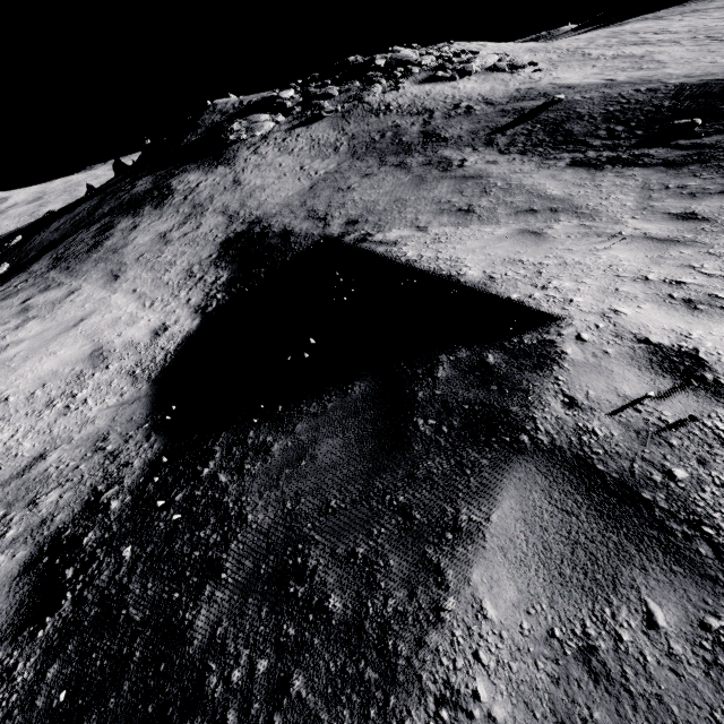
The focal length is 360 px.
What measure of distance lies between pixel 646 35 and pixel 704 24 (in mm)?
4828

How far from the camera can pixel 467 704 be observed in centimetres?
134

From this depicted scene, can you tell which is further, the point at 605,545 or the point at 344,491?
the point at 344,491

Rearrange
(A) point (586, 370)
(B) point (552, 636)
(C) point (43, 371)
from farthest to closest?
1. (C) point (43, 371)
2. (A) point (586, 370)
3. (B) point (552, 636)

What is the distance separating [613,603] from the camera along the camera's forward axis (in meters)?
1.46

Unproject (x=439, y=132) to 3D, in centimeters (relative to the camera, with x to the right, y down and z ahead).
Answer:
(292, -862, 1362)

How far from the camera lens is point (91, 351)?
705cm

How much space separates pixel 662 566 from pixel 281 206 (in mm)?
12557

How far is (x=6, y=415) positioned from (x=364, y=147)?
47.4 ft

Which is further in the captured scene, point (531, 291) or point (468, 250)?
point (468, 250)

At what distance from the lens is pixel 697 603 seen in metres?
1.40

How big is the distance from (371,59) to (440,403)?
2724 centimetres

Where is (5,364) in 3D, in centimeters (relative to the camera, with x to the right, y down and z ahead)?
(-682, 5, 692)

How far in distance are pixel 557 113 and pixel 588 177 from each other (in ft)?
21.9

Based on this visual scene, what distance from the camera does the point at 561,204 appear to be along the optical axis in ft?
21.3

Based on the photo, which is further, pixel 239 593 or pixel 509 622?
pixel 239 593

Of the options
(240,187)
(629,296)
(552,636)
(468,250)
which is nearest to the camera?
(552,636)

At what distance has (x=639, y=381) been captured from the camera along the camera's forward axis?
2277mm

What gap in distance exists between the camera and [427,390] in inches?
118

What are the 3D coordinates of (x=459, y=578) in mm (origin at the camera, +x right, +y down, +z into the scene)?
(456, 1009, 1686)

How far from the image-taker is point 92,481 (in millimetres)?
4066

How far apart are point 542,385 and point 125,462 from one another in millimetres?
4515

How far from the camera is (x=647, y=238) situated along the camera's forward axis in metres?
4.52
